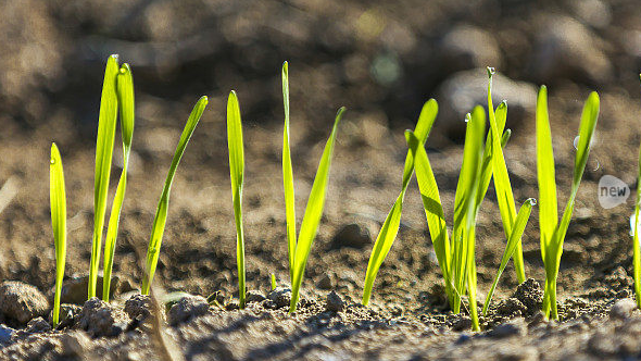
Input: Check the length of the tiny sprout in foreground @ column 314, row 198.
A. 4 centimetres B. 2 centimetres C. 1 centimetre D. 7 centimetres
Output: D. 7 centimetres
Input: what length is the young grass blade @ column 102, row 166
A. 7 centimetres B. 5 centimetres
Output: A. 7 centimetres
